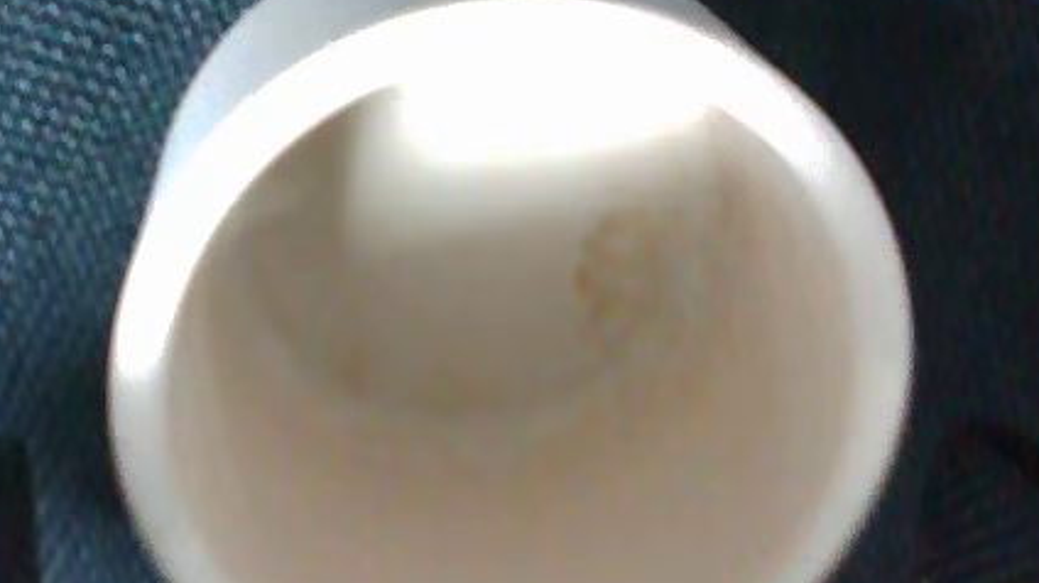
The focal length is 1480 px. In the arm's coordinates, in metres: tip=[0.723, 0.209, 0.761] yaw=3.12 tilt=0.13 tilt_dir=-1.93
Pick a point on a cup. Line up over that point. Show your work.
Cup: pixel (508, 336)
Spot straight below the gripper: (463, 533)
Error right in the image ≈ 0.005 m
Error up in the image ≈ 0.012 m
Image right, in the arm's axes = (cos(yaw), sin(yaw)) = (cos(3.12), sin(3.12)) = (-1.000, 0.022)
Image up, in the arm's axes = (-sin(yaw), cos(yaw)) = (-0.022, -1.000)
Move = error right · image right + error up · image up = 0.005 · (-1.000, 0.022) + 0.012 · (-0.022, -1.000) = (-0.005, -0.012) m
Target = tip + move = (0.723, 0.209) + (-0.005, -0.012) = (0.718, 0.197) m
Distance to move = √((-0.005)² + (-0.012)²) = 0.013 m
Lined up to begin with (within 0.02 m)? 0.013 < 0.02, so yes
